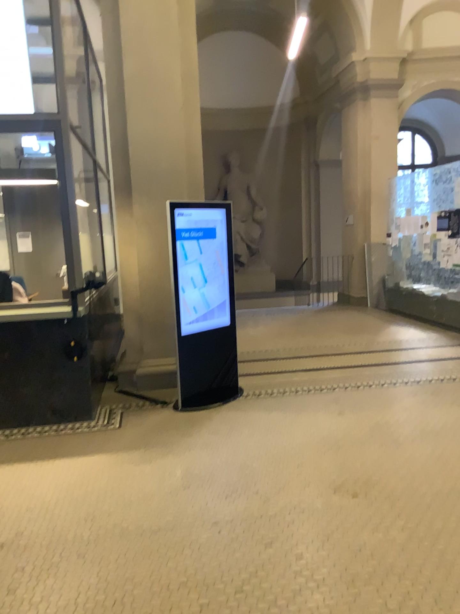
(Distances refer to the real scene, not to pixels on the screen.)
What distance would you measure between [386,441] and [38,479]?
238 cm

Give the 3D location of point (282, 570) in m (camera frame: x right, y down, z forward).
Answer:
(0.24, 1.23, 2.31)

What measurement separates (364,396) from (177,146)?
9.73ft

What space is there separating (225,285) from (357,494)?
96.8 inches

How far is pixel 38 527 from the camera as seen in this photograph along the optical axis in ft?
8.95

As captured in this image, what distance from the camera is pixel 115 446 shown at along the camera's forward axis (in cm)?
375

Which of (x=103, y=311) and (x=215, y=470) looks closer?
(x=215, y=470)

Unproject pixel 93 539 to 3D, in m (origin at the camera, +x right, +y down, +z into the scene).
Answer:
(-0.69, 1.22, 2.59)

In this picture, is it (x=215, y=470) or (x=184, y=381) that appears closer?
(x=215, y=470)

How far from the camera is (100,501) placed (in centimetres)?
297

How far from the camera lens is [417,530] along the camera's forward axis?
256 centimetres

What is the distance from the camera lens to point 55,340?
4223mm

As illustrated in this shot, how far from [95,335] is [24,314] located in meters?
0.60

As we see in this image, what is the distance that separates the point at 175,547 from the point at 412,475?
1.54 meters

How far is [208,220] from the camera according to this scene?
4668 millimetres

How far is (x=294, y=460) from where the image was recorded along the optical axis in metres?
3.38

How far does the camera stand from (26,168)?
4.52 metres

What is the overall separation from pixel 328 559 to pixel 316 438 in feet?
4.47

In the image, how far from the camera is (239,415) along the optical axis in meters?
4.28

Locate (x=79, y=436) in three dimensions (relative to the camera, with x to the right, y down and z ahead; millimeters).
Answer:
(-1169, 1061, 3957)
